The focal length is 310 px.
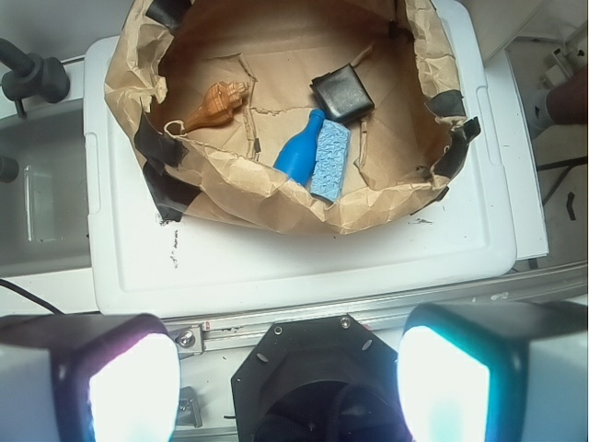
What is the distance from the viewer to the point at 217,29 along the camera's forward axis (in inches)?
10.92

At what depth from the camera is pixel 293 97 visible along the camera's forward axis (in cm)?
28.6

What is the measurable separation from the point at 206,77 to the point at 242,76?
35 mm

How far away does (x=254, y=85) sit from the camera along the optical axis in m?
0.289

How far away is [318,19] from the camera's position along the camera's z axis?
278mm

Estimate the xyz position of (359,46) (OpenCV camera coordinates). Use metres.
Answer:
(0.077, -0.173, 0.285)

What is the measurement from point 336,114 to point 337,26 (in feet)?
0.300

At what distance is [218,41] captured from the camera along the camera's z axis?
0.285 m

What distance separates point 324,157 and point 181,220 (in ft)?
0.482

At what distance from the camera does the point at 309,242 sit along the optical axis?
0.288 metres

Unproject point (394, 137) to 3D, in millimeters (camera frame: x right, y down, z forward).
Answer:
(105, -81, 276)

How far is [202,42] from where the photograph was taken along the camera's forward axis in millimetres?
284

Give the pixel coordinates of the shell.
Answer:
[215,105]

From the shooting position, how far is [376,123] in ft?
0.921
